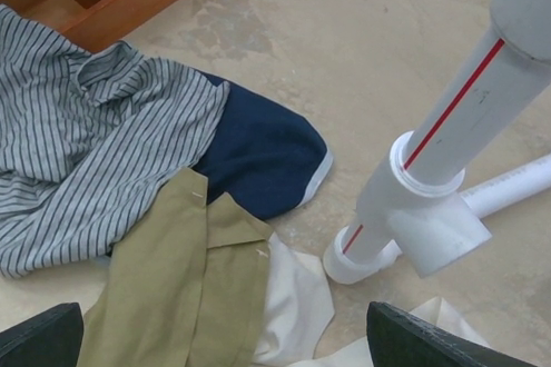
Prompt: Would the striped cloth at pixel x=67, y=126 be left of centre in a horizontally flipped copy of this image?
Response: No

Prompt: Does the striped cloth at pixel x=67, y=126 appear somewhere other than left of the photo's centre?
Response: No

